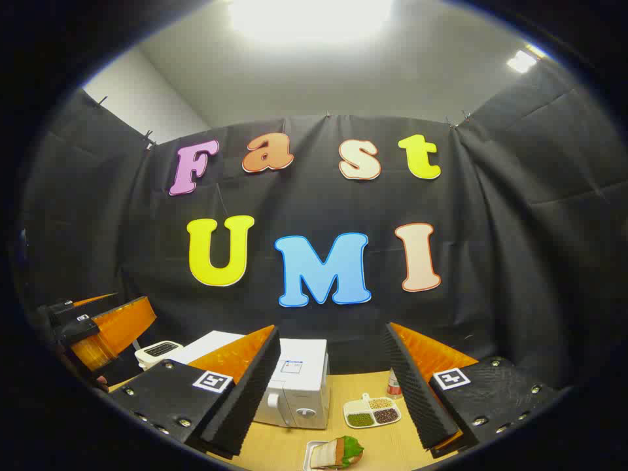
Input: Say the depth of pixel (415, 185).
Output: Roughly 80.5 cm.
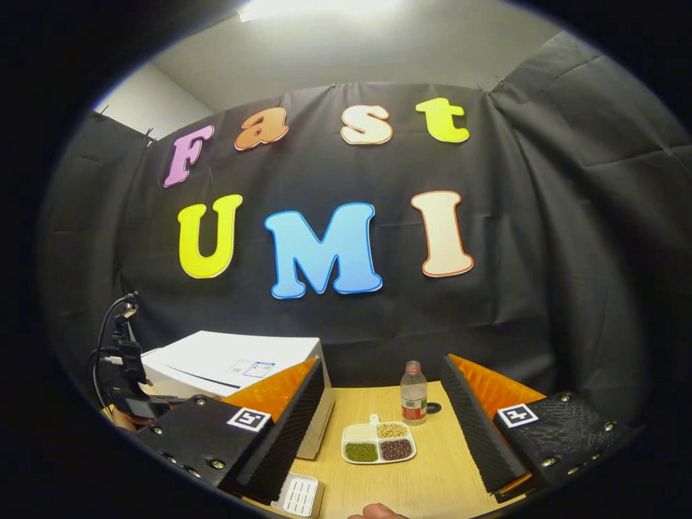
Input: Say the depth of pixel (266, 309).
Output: Roughly 71.0 cm.
